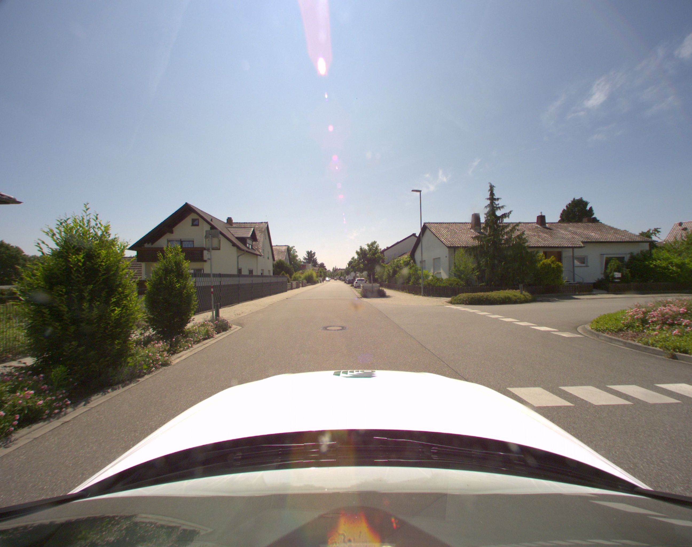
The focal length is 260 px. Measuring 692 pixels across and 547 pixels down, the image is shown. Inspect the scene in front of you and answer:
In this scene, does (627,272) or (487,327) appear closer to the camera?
(487,327)

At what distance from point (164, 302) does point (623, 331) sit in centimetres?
1156

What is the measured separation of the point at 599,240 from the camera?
22.6 metres

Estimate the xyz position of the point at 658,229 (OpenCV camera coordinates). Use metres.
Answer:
(43.16, -5.88, 36.28)

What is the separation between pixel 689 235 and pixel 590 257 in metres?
19.3

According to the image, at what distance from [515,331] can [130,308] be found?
902 cm

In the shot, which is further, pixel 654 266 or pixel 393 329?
pixel 654 266

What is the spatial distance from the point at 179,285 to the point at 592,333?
35.0 ft

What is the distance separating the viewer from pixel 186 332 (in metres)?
6.82

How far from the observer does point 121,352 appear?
4236 mm

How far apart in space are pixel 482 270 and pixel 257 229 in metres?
27.6

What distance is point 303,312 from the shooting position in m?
11.7

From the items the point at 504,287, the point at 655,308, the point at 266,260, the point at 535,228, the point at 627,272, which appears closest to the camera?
the point at 655,308

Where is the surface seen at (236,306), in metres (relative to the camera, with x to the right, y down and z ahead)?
(-7.00, 2.07, 15.80)

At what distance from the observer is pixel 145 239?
76.1ft

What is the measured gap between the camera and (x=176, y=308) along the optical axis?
6352mm

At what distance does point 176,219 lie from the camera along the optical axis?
78.2 ft

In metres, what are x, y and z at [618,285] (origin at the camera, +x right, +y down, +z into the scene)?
(20.19, 1.01, 19.51)

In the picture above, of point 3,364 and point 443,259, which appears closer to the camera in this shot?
point 3,364

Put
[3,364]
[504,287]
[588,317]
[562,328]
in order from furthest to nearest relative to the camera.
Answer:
[504,287]
[588,317]
[562,328]
[3,364]

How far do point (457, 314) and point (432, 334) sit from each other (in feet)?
16.9

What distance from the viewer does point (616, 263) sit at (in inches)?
812

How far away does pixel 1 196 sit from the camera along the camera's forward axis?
8800 millimetres
